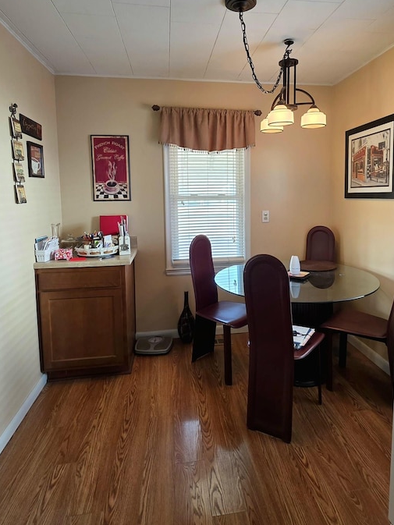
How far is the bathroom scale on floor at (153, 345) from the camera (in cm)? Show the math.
Edges: (134, 345), (172, 345)
Physical span: about 36.3 cm
Apparent span = 172 - 134 = 38 px
Focal length: about 310 px
Depth = focal length * physical span / apparent span = 310 * 36.3 / 38 = 296.1 cm
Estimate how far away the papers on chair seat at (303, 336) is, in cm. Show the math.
Edges: (297, 325), (297, 350)
Physical span: about 17.2 cm
Apparent span = 350 - 325 = 25 px
Depth = focal length * physical span / apparent span = 310 * 17.2 / 25 = 213.3 cm
